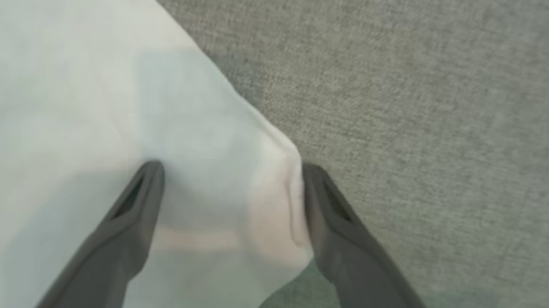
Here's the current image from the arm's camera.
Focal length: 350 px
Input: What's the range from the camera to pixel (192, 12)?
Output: 8.9 cm
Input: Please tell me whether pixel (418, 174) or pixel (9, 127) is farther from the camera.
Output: pixel (418, 174)
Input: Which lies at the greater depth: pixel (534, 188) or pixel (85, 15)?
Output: pixel (534, 188)
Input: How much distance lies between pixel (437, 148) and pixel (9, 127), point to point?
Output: 11.7 cm
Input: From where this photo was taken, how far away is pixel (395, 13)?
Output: 9.8 cm
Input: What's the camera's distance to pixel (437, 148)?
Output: 10.5 cm
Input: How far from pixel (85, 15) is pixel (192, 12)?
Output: 2.8 cm
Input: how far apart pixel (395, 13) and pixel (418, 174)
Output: 4.5 cm
